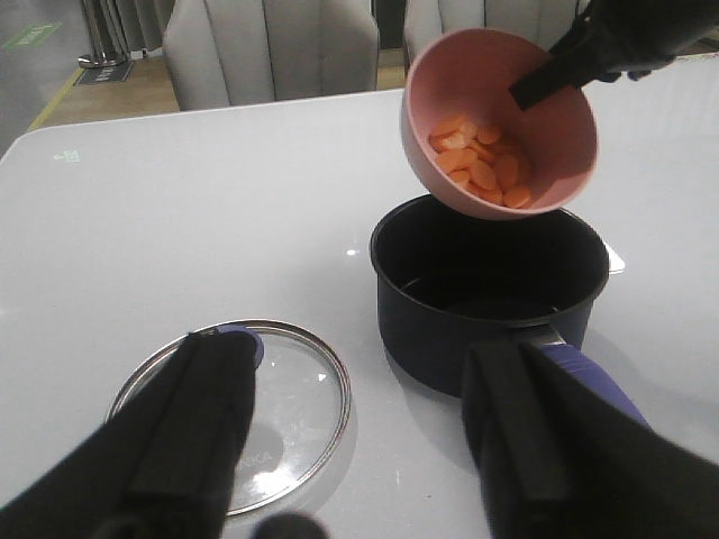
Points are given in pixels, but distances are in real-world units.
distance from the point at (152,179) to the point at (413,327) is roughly 17.8 in
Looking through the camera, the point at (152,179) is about 27.1 in away.
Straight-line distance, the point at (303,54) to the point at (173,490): 51.0 in.
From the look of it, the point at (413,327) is 14.8 in from the camera.
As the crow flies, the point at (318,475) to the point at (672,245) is 15.7 in.
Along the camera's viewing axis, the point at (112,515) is 2.4 in out.
